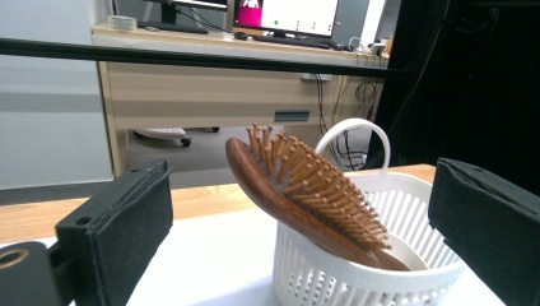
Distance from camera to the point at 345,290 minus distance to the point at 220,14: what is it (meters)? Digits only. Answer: -1.45
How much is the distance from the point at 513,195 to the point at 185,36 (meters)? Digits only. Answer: 1.29
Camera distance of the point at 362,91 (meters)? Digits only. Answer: 1.59
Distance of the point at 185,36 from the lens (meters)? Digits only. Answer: 1.18
